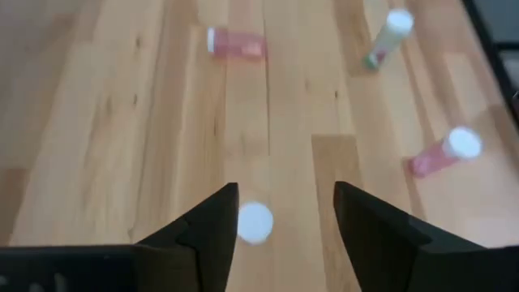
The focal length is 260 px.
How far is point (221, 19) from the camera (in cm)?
32.1
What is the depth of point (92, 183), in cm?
23.7
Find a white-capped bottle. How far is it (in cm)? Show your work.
Position in the image: (255, 221)
Opposite edges: (255, 201), (255, 244)
Span in the image = 244 − 201 = 43 px
Physical span ≈ 2.8 cm
Distance = focal length × physical span ÷ span in the image = 260 × 2.8 ÷ 43 = 16.9 cm
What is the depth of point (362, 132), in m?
0.27
